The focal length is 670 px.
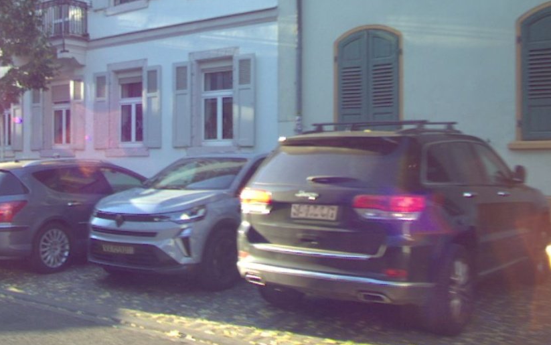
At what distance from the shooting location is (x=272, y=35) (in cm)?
1386

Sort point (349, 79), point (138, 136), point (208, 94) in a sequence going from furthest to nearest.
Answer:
point (138, 136) → point (208, 94) → point (349, 79)

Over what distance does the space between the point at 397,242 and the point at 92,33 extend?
13.0 m

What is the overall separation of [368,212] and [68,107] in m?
13.7

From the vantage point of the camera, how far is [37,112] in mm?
17799

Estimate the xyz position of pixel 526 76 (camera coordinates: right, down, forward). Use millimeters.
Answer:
(3919, -1504, 11430)

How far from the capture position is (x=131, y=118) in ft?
53.3

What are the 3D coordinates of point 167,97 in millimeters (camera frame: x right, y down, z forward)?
(-2518, -1697, 15359)

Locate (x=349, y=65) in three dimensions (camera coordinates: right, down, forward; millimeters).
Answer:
(1361, -1964, 13042)

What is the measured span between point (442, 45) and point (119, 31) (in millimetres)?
7867

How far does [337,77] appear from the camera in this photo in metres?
13.2

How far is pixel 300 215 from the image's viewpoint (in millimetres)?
5811

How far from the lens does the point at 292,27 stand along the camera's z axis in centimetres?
1358

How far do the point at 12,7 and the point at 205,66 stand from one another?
16.5 feet

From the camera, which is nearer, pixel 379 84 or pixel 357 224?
pixel 357 224

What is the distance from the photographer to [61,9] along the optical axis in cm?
1820

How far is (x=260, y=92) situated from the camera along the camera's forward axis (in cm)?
1400

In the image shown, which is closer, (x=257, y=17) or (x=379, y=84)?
(x=379, y=84)

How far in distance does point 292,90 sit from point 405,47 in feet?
7.67

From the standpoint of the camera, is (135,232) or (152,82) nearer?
(135,232)

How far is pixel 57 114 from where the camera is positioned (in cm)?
1818

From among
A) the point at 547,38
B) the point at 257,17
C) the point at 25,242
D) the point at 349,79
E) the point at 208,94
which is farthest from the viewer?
the point at 208,94

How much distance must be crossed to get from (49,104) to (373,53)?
31.0 feet
